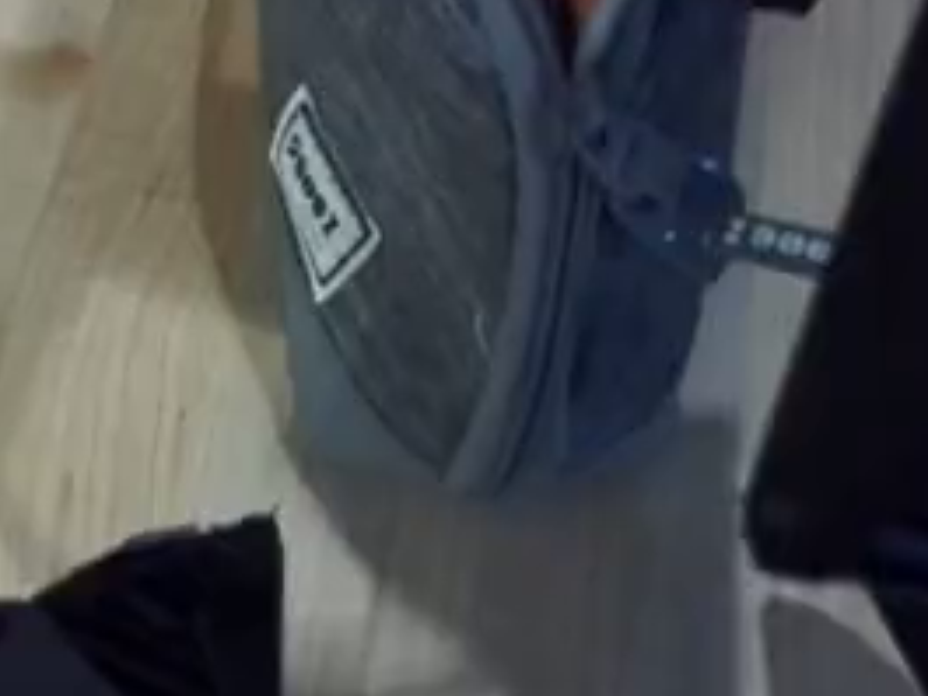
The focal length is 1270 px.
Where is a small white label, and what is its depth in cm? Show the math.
Position in the image: (334, 229)
Endpoints: (291, 99), (350, 278)
Apparent span = √((350 - 291)² + (278 - 99)²) = 188 px
Actual span ≈ 3.7 cm
Distance = focal length × actual span / apparent span = 1270 × 3.7 / 188 = 25.0 cm
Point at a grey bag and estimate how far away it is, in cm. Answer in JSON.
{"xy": [502, 208], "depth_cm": 19.9}
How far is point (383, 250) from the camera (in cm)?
22.8
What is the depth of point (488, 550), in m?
0.257
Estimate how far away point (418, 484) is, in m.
0.248
